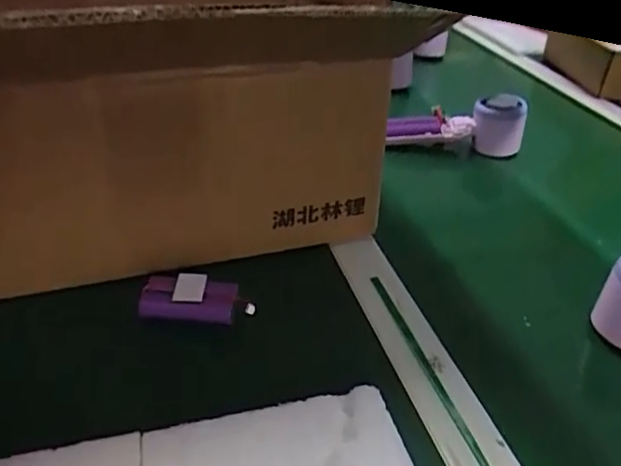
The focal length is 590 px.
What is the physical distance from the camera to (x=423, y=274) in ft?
1.582

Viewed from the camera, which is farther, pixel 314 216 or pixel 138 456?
pixel 314 216

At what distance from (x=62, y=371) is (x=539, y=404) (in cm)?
38.5

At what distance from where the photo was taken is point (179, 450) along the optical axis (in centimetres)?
32.5

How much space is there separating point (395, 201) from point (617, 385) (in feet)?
0.744

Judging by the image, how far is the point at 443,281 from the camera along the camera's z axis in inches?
18.81

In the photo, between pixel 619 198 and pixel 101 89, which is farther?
pixel 619 198

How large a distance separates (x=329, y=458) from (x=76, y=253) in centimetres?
31.7

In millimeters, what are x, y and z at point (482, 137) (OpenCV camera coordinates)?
(201, -111, 690)

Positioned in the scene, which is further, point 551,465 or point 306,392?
point 551,465

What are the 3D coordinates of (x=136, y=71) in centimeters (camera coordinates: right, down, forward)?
(-11.4, -10.6, 38.7)

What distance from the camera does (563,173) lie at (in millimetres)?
1318

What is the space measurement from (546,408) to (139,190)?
37.1 centimetres

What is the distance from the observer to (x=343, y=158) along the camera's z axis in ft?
1.562

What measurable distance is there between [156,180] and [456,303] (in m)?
0.252

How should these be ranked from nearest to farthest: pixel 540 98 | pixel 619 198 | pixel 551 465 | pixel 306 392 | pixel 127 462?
pixel 127 462, pixel 306 392, pixel 551 465, pixel 540 98, pixel 619 198

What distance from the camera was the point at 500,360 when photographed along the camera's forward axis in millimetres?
471

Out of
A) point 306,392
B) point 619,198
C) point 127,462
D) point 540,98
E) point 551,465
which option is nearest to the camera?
point 127,462

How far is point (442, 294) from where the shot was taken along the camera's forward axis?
0.477 meters

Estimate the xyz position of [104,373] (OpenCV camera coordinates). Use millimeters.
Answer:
(-164, 112, 473)

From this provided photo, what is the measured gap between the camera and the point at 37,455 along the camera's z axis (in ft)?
1.051

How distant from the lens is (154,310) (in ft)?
1.385

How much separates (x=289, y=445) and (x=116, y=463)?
3.68 inches
